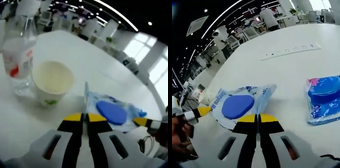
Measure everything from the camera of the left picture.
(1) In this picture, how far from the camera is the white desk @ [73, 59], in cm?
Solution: Around 33.4 cm
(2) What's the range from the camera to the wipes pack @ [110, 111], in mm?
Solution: Around 169 mm
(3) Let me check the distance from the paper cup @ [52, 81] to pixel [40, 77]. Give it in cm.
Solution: Around 2.3 cm
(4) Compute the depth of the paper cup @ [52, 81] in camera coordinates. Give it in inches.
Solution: Around 4.6 in
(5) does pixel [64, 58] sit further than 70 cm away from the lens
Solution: No
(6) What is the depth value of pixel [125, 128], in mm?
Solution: Around 143 mm
